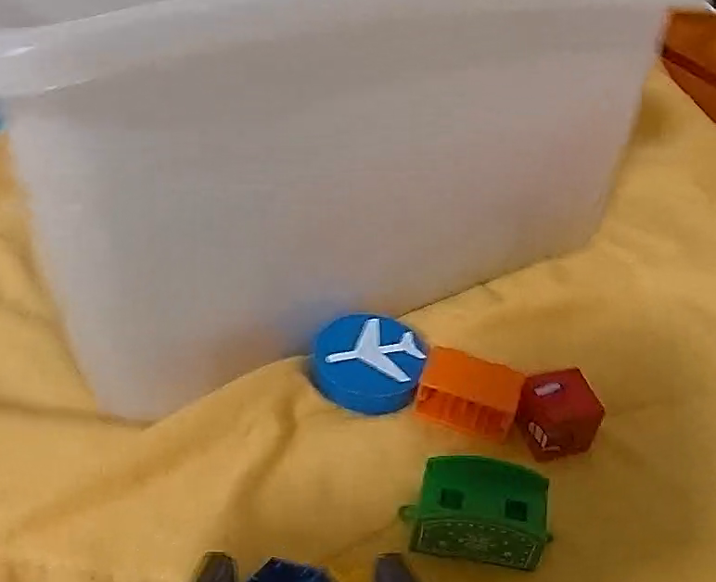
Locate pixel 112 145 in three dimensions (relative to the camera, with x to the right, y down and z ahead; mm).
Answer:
(-54, -34, 146)

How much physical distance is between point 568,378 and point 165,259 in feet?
0.40

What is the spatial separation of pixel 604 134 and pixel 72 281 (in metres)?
0.20

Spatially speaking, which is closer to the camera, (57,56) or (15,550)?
(57,56)

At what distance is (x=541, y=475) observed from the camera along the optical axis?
0.583 feet

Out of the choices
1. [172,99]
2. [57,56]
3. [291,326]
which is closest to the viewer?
[57,56]

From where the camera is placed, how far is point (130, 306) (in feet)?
0.59

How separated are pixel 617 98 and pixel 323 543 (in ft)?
0.65

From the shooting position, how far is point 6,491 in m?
0.17

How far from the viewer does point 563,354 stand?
9.38 inches

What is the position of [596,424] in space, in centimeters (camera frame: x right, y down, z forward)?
(7.3, 3.8, 19.7)

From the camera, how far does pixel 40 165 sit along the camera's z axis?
14.6cm

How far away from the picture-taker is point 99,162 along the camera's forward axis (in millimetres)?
148

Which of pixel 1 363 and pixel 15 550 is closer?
pixel 15 550

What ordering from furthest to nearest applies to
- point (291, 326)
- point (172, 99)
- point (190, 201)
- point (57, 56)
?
point (291, 326), point (190, 201), point (172, 99), point (57, 56)

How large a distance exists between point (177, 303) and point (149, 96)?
66mm

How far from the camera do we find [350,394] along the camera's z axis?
0.692ft

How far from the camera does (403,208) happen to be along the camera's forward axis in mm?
218

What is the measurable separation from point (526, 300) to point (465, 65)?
0.347 feet

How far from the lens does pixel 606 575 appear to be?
0.17m

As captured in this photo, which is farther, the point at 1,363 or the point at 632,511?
the point at 1,363

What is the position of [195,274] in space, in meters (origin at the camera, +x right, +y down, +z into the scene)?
(-0.044, -0.005, 0.187)

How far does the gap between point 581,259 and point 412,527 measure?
0.17m
